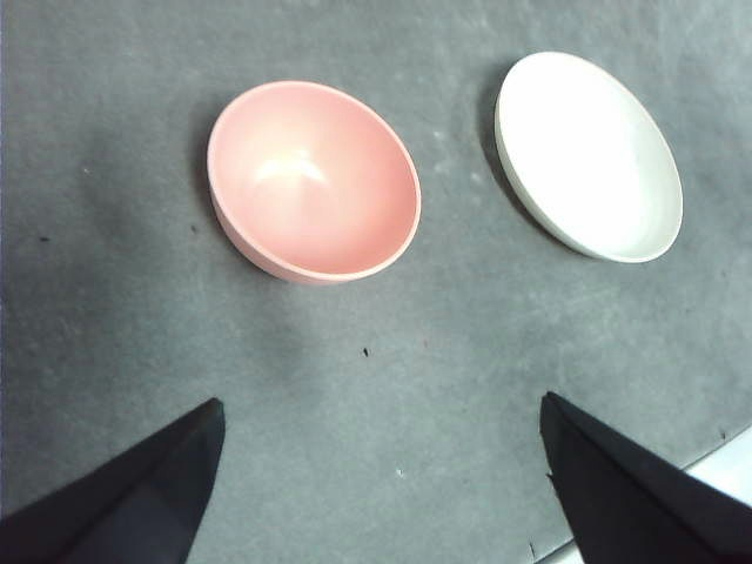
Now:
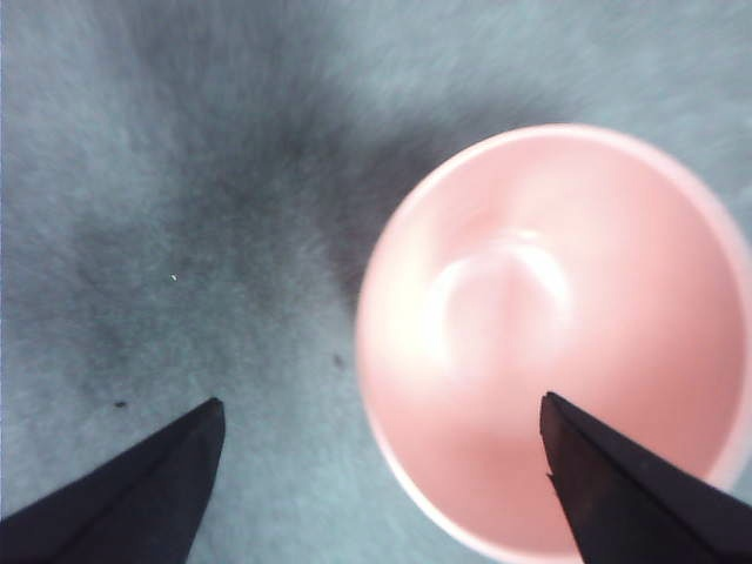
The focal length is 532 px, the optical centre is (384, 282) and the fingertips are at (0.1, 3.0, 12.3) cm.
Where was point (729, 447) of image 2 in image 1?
[406, 240]
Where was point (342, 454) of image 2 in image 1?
[196, 283]
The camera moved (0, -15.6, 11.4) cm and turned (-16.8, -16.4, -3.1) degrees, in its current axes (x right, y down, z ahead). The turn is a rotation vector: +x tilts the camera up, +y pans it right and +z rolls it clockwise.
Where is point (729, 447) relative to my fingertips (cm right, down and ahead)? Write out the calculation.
Match in image 1: (406, 240)
Lens distortion: small
With the camera's turn undone = (406, 240) rotated by (16.8, 16.4, 3.1) degrees = (581, 72)
Shift in y = 72 − 447 = -375 px
Pixels from centre = 72 − 282 = -210 px
Depth = (focal length × move down − pixels from centre × move ahead) / shift = (532 × (-15.6) − (-210) × 11.4) / (-375) = (-8299.2 − (-2394)) / (-375) = -5905.2 / (-375) = 15.7 cm
Right of the camera = (x − centre x) × depth / focal length = (729 − 384) × 15.7 / 532 = 10.2 cm
Down from the camera = (y − centre y) × depth / focal length = (447 − 282) × 15.7 / 532 = 4.9 cm
Offset = (right, down, depth) − fingertips = (10.2, 4.9, 15.7) − (0.1, 3.0, 12.3) = (10.1, 1.9, 3.4) cm
Is that point where the fingertips would close? no
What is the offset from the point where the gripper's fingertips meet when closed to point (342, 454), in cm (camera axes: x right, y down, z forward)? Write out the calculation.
Match in image 1: (196, 283)
Lens distortion: small
With the camera's turn undone = (196, 283) rotated by (16.8, 16.4, 3.1) degrees = (356, 120)
Shift in y = 120 − 454 = -334 px
Pixels from centre = 120 − 282 = -162 px
Depth = (focal length × move down − pixels from centre × move ahead) / shift = (532 × (-15.6) − (-162) × 11.4) / (-334) = (-8299.2 − (-1846.8)) / (-334) = -6452.4 / (-334) = 19.3 cm
Right of the camera = (x − centre x) × depth / focal length = (342 − 384) × 19.3 / 532 = -1.5 cm
Down from the camera = (y − centre y) × depth / focal length = (454 − 282) × 19.3 / 532 = 6.2 cm
Offset = (right, down, depth) − fingertips = (-1.5, 6.2, 19.3) − (0.1, 3.0, 12.3) = (-1.6, 3.2, 7.0) cm
Is that point where the fingertips would close? no
